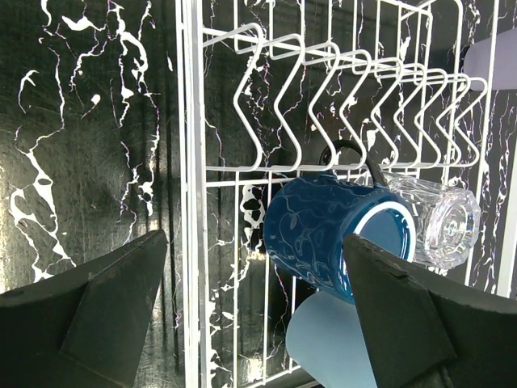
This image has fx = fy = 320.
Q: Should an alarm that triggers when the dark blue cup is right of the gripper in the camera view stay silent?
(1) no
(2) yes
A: 1
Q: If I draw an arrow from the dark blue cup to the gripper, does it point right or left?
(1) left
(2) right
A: 1
